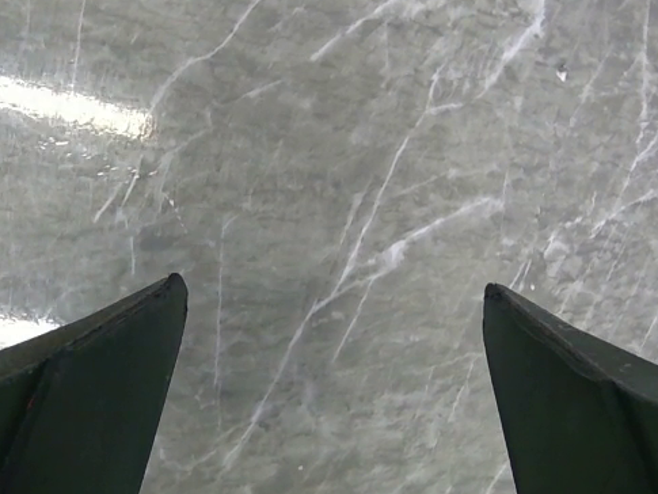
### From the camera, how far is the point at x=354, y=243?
Around 13.1 inches

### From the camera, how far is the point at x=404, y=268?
Around 13.7 inches

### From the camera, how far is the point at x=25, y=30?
Around 10.1 inches

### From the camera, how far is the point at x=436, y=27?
Around 13.3 inches

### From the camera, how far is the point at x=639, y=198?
Around 16.7 inches

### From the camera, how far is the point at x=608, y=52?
Around 15.5 inches

